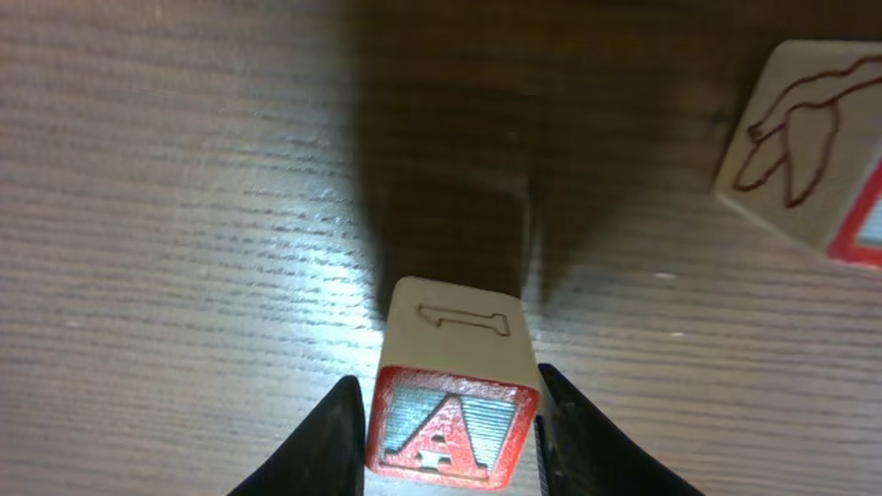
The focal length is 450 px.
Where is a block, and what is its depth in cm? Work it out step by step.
Location: (455, 407)
Edges: (378, 372), (539, 401)
Size in pixels = sqrt((539 - 378)^2 + (401 - 372)^2) = 164 px
Actual size ≈ 3.0 cm
Distance from the camera = focal length * actual size / size in pixels = 450 * 3.0 / 164 = 8.2 cm
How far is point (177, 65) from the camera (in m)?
0.085
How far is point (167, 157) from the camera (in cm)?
9.3
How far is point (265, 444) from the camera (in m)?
0.129
